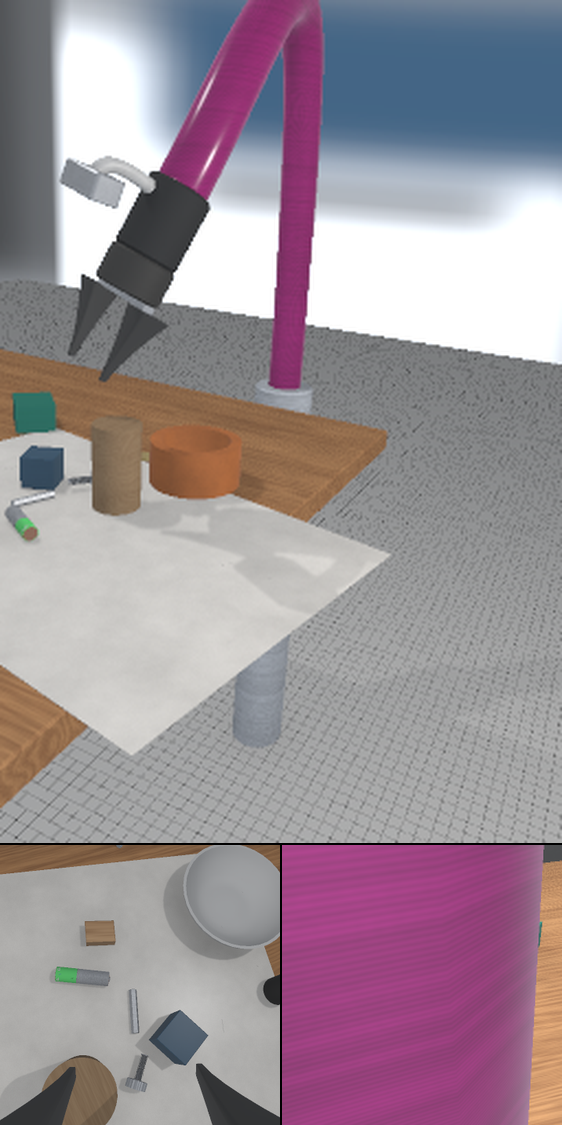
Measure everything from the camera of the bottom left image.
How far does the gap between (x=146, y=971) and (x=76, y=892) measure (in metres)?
0.113

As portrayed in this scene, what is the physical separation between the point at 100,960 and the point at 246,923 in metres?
0.174

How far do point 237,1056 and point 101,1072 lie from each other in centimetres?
16.6

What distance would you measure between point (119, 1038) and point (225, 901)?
19.8 cm

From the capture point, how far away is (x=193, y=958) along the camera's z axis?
0.318 m

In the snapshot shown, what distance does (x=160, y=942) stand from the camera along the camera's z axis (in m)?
0.315

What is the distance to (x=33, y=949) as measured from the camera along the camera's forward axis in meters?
0.290

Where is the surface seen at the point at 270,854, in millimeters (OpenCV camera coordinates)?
(168, -169, 369)

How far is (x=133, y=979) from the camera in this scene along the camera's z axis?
0.990 feet

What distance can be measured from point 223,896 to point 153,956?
113 mm

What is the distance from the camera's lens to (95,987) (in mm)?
293

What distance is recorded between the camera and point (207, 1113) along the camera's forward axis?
0.942 ft

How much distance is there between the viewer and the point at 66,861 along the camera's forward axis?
31.7cm

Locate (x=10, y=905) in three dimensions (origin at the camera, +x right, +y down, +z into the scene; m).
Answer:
(-0.130, -0.081, 0.295)

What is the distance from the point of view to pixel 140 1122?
27.5cm

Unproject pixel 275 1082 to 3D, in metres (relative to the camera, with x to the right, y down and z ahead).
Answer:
(0.140, 0.101, 0.305)

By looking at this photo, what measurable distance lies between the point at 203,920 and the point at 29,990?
197 mm

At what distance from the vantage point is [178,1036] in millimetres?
262
